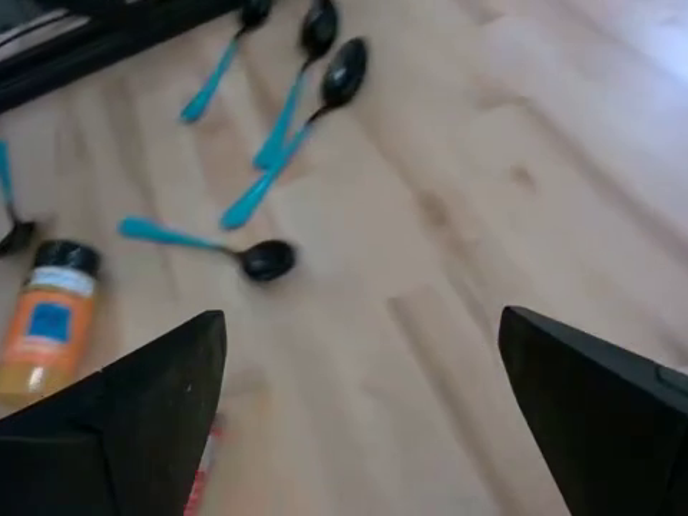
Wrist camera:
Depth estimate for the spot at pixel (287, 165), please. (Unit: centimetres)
38 centimetres.
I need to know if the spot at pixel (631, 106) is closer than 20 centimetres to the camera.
No.
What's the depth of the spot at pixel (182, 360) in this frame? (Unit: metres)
0.08 metres.
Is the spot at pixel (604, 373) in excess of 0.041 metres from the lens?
Yes.
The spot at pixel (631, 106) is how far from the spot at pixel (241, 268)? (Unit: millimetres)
307 millimetres.
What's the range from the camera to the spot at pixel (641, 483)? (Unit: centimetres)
7 centimetres.
